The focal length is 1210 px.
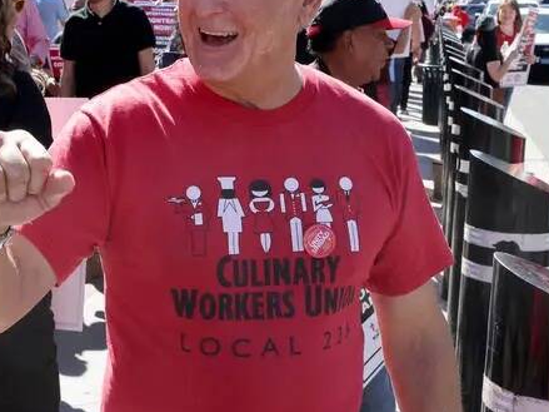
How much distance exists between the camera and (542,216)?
4.25 m

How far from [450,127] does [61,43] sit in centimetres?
286

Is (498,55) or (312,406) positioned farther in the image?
(498,55)

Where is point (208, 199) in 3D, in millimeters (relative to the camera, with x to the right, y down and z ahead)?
(-118, -11, 2161)

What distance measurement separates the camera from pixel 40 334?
3.28 meters

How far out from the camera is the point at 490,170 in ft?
14.0

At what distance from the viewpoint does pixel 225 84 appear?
2253 mm

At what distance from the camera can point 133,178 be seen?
2.14 metres

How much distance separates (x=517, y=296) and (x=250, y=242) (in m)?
1.04

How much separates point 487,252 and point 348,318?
207cm

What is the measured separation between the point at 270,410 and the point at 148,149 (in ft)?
1.69

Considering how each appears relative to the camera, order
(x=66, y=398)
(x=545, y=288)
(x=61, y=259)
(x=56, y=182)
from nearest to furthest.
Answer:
(x=56, y=182) < (x=61, y=259) < (x=545, y=288) < (x=66, y=398)

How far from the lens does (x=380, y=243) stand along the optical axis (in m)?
2.36

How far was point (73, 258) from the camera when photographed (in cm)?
210

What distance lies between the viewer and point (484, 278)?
436 centimetres

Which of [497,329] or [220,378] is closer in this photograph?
[220,378]

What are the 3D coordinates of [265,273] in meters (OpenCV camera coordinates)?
(-0.02, 0.12, 2.18)

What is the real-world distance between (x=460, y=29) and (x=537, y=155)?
15.1 metres

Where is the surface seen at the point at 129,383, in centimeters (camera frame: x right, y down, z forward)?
(-27, 33, 223)

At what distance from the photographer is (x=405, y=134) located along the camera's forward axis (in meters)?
2.51

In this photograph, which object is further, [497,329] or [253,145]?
[497,329]

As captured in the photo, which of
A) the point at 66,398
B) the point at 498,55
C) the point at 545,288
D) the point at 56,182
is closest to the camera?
the point at 56,182

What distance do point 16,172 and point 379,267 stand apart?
1021 mm
